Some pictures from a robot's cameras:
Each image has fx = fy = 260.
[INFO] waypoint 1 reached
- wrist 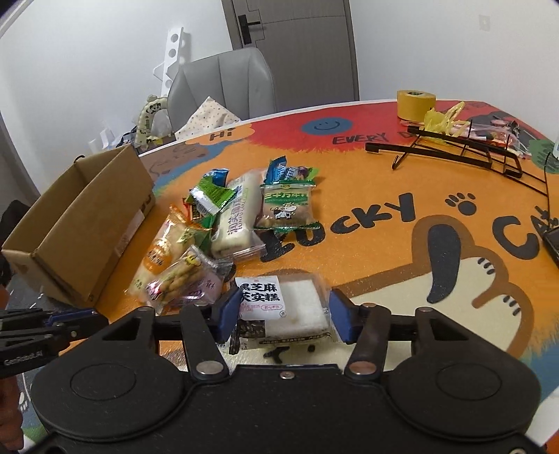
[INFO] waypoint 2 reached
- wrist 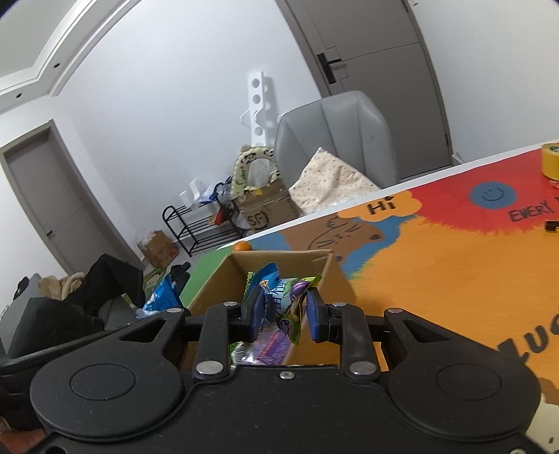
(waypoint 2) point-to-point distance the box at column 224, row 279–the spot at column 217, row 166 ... 188.1 centimetres
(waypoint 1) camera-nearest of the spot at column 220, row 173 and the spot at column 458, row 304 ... the spot at column 458, row 304
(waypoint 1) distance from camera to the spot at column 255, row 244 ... 22.9 centimetres
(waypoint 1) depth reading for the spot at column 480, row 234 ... 21.5 centimetres
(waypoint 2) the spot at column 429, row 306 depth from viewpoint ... 26.8 centimetres
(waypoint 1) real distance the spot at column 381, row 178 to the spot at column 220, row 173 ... 20.2 centimetres
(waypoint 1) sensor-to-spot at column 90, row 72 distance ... 134.3 centimetres
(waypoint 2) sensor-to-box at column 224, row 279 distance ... 33.9 centimetres
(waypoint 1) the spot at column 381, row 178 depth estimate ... 30.7 centimetres
